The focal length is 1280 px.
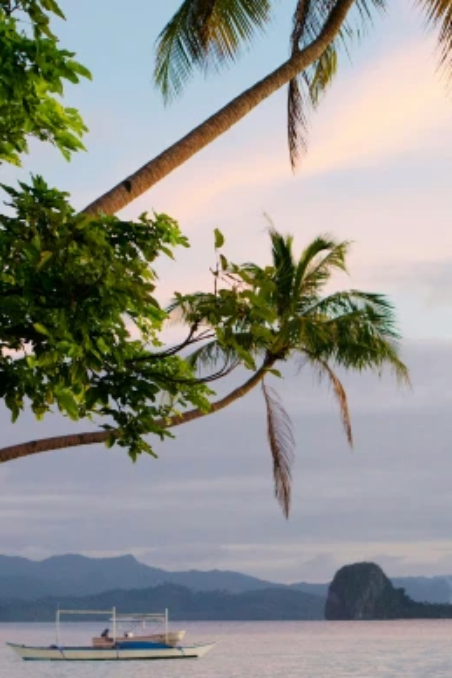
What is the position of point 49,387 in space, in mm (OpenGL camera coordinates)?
(-820, -228, -5960)

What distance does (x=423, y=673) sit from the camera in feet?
238

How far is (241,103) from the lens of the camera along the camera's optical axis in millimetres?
10859

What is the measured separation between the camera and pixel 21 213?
20.6 feet

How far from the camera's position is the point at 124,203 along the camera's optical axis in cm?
928

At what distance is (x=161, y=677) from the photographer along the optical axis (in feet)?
229

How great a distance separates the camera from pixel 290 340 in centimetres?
2032

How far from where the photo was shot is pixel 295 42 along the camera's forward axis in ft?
45.3

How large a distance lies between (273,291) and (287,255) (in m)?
18.4

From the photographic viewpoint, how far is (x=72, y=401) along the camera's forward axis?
5.86m

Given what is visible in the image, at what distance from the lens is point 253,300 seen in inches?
250

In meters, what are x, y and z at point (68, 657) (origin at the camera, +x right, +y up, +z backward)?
(-8.24, -16.77, -66.77)

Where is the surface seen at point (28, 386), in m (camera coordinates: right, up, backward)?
(-0.90, -0.22, -5.87)
